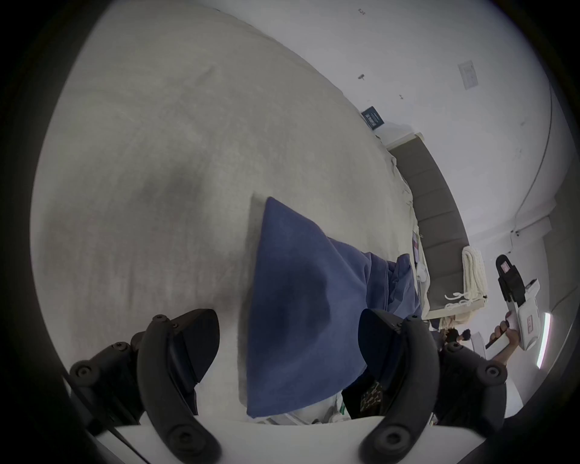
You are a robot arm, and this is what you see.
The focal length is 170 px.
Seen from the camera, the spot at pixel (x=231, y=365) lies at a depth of 3 in.
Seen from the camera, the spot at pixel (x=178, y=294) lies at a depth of 3 in.
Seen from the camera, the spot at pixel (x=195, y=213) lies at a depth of 4 in.
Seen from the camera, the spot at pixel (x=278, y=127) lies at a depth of 7 in.
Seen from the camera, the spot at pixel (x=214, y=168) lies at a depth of 5 in.
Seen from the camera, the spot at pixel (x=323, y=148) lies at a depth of 10 in.
